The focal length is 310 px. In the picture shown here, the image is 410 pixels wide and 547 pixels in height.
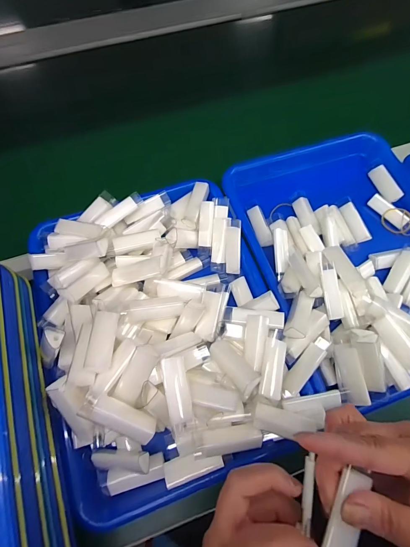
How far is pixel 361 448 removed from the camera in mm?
177

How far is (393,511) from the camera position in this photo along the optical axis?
172 millimetres

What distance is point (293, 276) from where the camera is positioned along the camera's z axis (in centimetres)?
35.3

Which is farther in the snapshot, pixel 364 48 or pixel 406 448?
pixel 364 48

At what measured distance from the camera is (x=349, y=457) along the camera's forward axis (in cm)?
17.6

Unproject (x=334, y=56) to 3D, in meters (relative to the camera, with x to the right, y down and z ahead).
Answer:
(0.654, -1.094, 1.544)

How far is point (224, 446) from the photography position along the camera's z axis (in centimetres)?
28.0

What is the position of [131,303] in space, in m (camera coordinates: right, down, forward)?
(-0.075, 0.031, 0.313)

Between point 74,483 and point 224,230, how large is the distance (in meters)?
0.292

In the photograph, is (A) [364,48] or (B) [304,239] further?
(A) [364,48]

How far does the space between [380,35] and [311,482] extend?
1955 millimetres

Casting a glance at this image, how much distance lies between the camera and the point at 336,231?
0.384m

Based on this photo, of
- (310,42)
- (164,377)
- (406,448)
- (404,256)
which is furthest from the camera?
(310,42)

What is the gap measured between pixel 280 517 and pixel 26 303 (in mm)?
291

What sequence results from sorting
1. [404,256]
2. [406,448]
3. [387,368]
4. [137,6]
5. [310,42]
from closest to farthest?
[406,448]
[387,368]
[404,256]
[137,6]
[310,42]

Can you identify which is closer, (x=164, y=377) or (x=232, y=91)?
(x=164, y=377)

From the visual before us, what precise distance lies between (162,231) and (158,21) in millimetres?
1442

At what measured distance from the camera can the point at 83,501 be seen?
10.62 inches

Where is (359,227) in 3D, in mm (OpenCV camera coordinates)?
(202, -61, 400)

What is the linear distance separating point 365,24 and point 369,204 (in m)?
1.567

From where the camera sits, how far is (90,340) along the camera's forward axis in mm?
276

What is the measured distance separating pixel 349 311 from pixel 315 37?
1.687m

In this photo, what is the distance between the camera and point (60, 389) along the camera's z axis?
256mm
